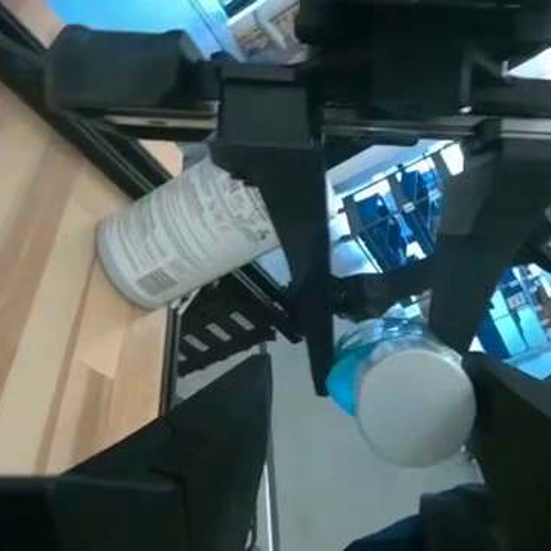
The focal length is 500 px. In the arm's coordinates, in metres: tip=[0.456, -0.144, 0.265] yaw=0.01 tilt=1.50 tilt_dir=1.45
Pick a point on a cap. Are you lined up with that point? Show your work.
Cap: pixel (414, 406)
Spot straight below the gripper: (373, 366)
Error right in the image ≈ 0.002 m
Error up in the image ≈ -0.014 m
Image right, in the arm's axes = (cos(yaw), sin(yaw)) = (cos(0.01), sin(0.01)) = (1.000, 0.010)
Image up, in the arm's axes = (-sin(yaw), cos(yaw)) = (-0.010, 1.000)
Move = error right × image right + error up × image up = 0.002 × (1.000, 0.010) + (-0.014) × (-0.010, 1.000) = (0.002, -0.014) m
New position = tip + move = (0.456, -0.144) + (0.002, -0.014) = (0.458, -0.158) m
Length of the move = √(0.002² + (-0.014)²) = 0.014 m
Lined up (within 0.02 m)? 0.014 < 0.02, so yes
